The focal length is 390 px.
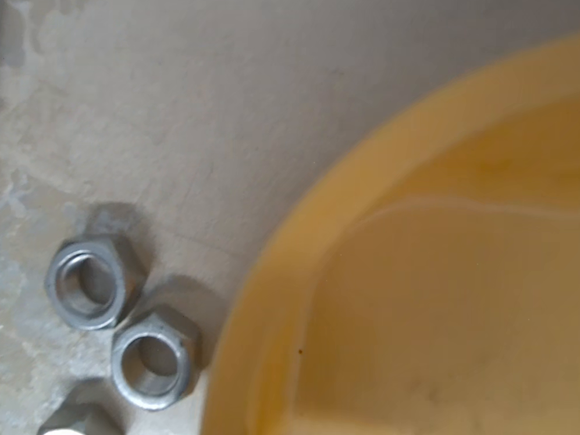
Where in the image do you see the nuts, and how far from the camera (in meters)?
[154, 356], 0.111 meters

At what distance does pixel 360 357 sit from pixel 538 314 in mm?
48

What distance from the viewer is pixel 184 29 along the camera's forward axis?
108 millimetres

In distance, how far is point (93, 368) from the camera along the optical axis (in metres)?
0.112

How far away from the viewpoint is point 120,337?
3.96 inches

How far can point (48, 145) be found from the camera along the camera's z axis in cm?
10.7

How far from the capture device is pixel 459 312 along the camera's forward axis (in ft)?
0.383

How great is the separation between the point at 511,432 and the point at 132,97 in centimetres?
13.9

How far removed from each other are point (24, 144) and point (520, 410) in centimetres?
16.0

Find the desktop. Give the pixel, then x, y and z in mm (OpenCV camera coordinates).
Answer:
[209, 79], at (-23, -36, 109)

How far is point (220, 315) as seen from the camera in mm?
114

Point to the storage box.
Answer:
(257, 351)

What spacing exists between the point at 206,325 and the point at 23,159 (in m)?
0.072

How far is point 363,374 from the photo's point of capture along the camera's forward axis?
0.378ft

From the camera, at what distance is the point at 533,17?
113mm

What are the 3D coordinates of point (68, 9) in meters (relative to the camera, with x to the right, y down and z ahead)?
(-0.063, -0.055, 0.106)

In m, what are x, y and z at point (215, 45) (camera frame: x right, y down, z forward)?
(-0.021, -0.044, 0.109)
